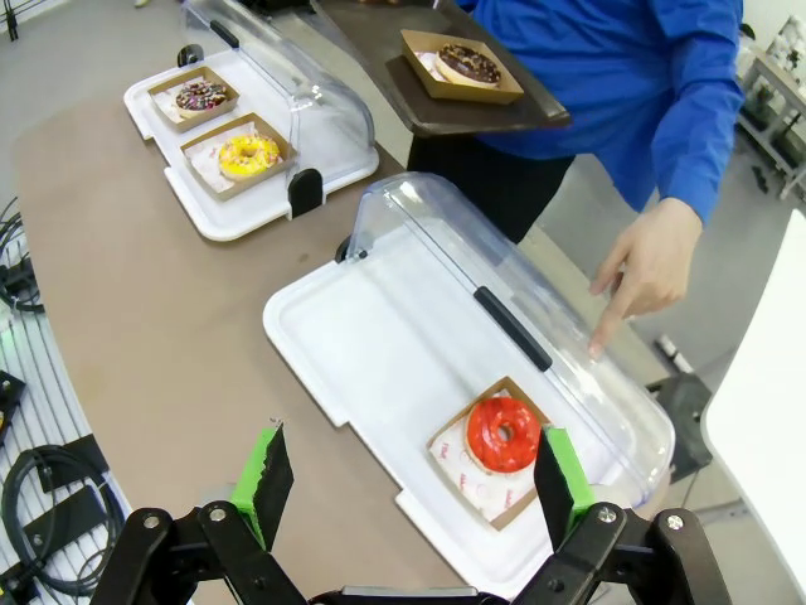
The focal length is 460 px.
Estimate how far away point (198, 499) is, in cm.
43.8
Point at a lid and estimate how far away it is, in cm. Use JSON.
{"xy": [423, 207], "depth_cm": 45.3}
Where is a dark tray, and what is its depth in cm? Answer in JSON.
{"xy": [370, 24], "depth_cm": 55.2}
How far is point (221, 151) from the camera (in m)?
0.633
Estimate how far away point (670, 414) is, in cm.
124.2
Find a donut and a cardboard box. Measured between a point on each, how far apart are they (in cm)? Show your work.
Donut: pixel (501, 425), depth ≈ 52.2 cm
Cardboard box: pixel (416, 40), depth ≈ 50.9 cm
Offset in the image plane ≈ 48.9 cm
Depth offset = 52.2 - 50.9 = 1.3 cm
Straight-line distance = sqrt(offset in the image plane^2 + depth offset^2) = sqrt(48.9^2 + 1.3^2) = 48.9 cm
